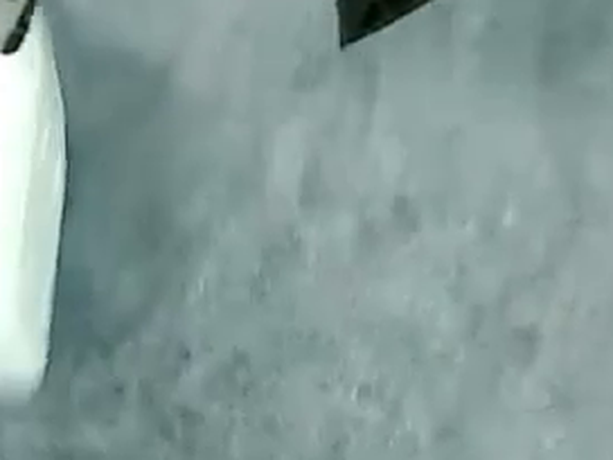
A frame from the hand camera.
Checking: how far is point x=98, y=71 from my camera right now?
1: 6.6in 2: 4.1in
1
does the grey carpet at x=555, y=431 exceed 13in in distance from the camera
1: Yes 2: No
2
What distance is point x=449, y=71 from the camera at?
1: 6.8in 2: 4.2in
1
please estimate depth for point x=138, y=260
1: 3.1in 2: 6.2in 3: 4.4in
2
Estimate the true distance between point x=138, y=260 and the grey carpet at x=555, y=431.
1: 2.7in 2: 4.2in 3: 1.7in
1
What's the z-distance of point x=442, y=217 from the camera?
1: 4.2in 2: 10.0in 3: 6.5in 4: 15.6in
3
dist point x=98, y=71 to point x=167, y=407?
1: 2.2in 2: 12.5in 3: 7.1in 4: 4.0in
1
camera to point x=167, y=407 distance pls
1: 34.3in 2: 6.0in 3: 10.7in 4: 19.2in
2
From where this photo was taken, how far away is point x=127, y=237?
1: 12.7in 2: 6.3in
2
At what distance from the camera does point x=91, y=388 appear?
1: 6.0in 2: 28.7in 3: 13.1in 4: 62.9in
1
